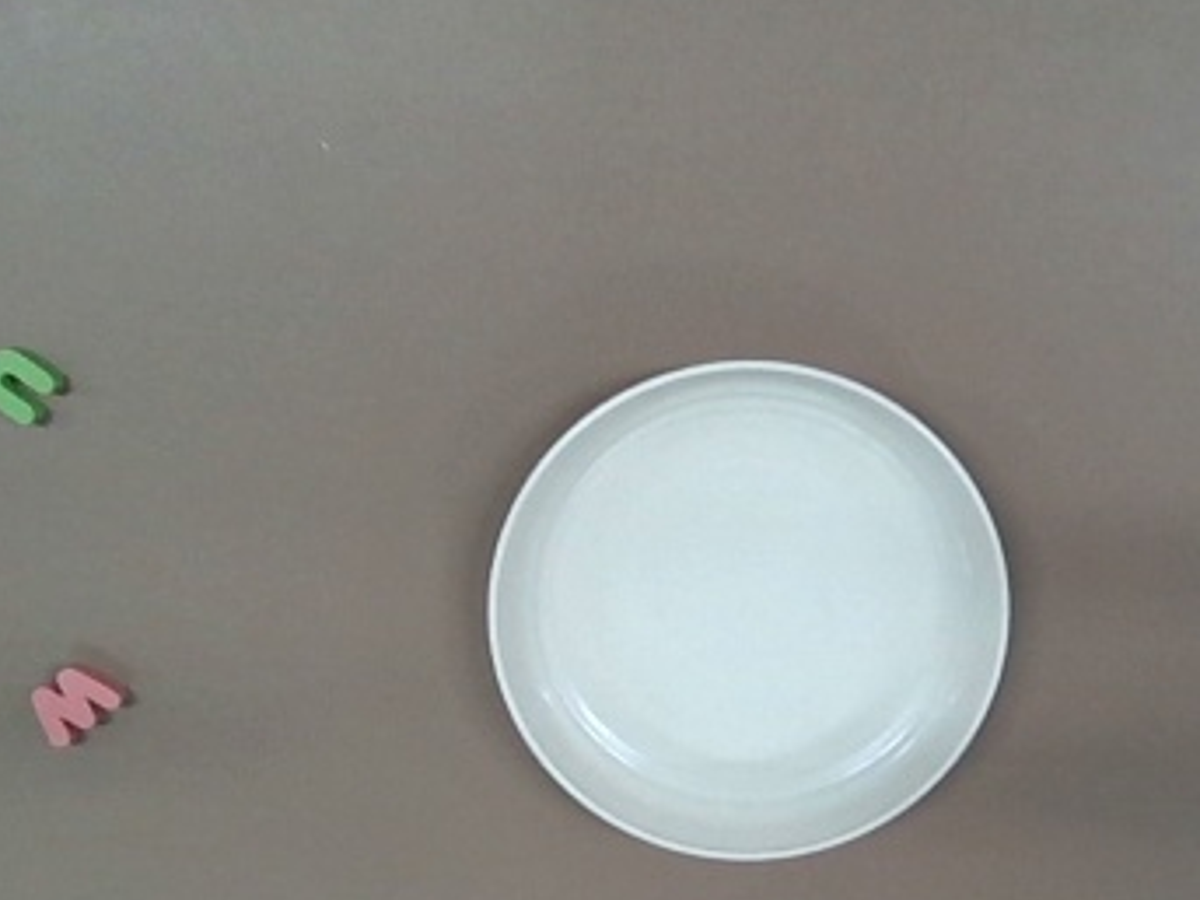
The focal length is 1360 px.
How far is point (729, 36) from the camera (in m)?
0.48
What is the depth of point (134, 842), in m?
0.56
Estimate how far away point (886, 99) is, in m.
0.48
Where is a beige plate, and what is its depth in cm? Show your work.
Pixel: (753, 611)
Edges: (488, 611), (1009, 611)
Size in the image = 1009 - 488 = 521 px
Physical size ≈ 19.9 cm
Depth = focal length · physical size / size in the image = 1360 · 19.9 / 521 = 51.9 cm
